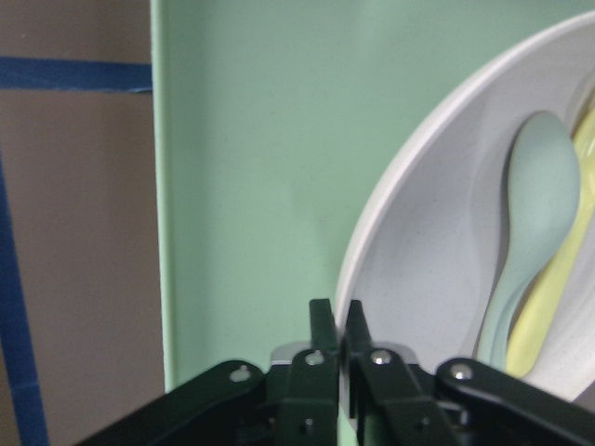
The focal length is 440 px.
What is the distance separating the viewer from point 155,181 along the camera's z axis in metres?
0.182

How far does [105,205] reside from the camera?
6.92 inches

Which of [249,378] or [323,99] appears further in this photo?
[323,99]

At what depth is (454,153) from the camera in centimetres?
15.1

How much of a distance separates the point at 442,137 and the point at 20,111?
0.488ft

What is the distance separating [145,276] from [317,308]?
86 mm

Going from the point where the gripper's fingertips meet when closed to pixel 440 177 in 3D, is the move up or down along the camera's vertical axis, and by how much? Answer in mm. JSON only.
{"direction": "up", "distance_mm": 54}

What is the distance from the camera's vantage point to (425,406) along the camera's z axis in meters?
0.085

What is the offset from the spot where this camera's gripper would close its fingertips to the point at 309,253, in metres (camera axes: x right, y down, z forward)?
(-0.009, -0.022, 0.064)

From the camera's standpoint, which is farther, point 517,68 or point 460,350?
point 460,350

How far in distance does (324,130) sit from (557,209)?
0.345 ft

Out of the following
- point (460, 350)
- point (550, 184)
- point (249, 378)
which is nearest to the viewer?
point (249, 378)

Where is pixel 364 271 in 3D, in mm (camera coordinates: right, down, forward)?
(21, 18, 155)

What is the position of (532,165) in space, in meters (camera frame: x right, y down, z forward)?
(0.087, -0.021, 0.166)

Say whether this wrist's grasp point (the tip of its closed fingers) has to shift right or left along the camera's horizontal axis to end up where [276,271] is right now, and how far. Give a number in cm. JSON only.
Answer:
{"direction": "left", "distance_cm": 2.6}

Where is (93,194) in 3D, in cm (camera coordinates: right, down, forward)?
(-8.4, -1.1, 17.3)

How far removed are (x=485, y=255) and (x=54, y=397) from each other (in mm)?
194

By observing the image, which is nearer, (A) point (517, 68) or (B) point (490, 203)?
(A) point (517, 68)

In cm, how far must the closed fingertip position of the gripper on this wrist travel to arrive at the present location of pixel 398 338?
3.6

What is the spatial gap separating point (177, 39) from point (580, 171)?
16.7 cm

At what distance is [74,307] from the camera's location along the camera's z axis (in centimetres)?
18.0

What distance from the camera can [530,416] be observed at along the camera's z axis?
3.50 inches

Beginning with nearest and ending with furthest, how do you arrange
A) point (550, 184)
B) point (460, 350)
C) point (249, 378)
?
point (249, 378), point (550, 184), point (460, 350)

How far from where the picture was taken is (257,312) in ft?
0.716

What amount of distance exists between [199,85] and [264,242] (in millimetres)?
77

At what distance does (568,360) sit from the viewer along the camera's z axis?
22.8 centimetres

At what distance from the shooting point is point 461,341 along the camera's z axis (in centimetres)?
20.0
